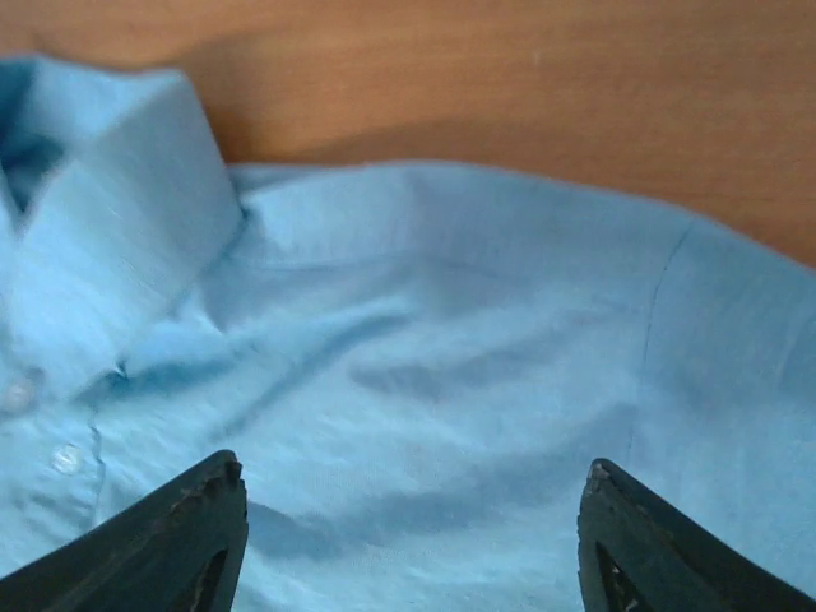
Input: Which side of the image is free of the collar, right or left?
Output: right
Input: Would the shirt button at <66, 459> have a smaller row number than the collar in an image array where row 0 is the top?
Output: no
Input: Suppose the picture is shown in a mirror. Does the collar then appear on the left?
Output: no
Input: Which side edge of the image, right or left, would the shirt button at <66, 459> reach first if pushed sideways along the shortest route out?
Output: left
